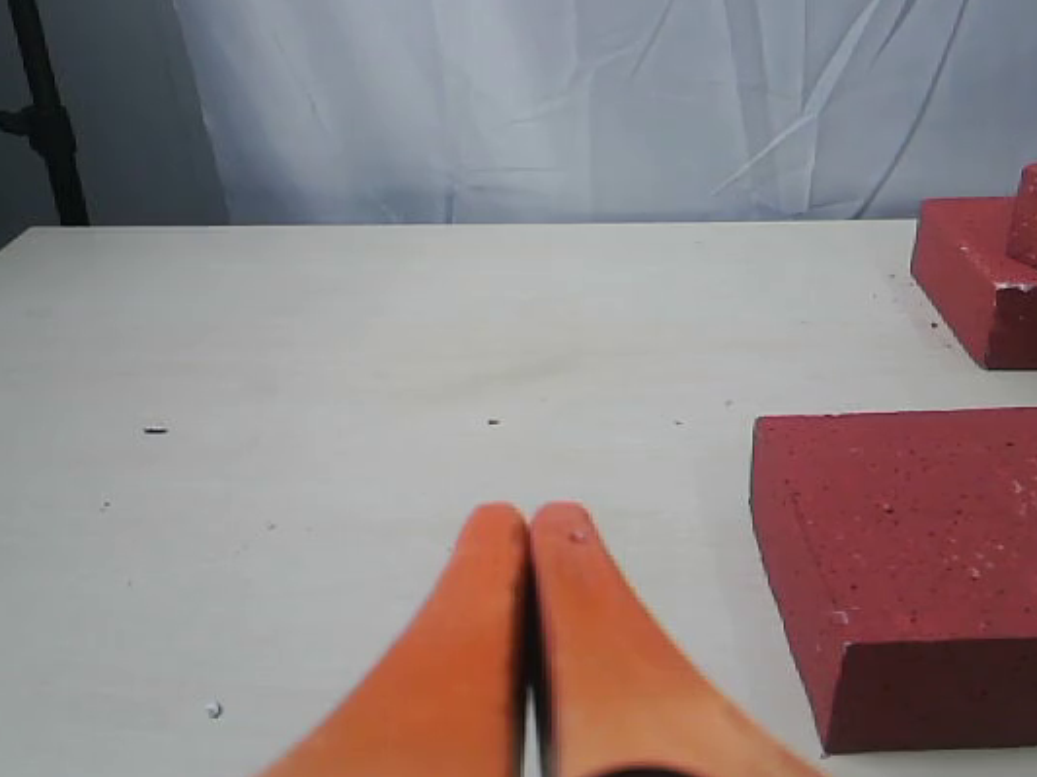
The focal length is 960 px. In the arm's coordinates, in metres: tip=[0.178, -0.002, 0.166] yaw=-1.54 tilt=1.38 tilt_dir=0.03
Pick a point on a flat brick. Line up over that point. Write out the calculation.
Flat brick: pixel (969, 554)
Where the gripper would land: below the picture
Offset right in the picture ≈ 0.146 m
Offset up in the picture ≈ 0.143 m
Picture right, in the arm's axes = (cos(yaw), sin(yaw)) = (cos(-1.54), sin(-1.54)) = (0.031, -1.000)
Picture up, in the arm's axes = (-sin(yaw), cos(yaw)) = (1.000, 0.031)
Move = offset right × picture right + offset up × picture up = 0.146 × (0.031, -1.000) + 0.143 × (1.000, 0.031) = (0.148, -0.142) m
New position = tip + move = (0.178, -0.002) + (0.148, -0.142) = (0.326, -0.144) m
Distance to move = √(0.148² + (-0.142)²) = 0.205 m
Lined up before moving (within 0.02 m)? 0.205 ≥ 0.02, so no
